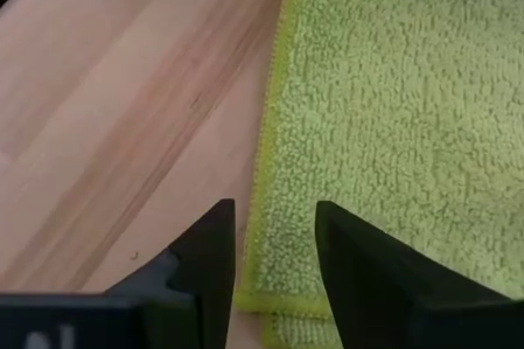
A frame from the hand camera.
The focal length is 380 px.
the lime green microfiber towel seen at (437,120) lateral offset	right 2.3 inches
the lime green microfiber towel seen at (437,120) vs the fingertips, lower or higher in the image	higher
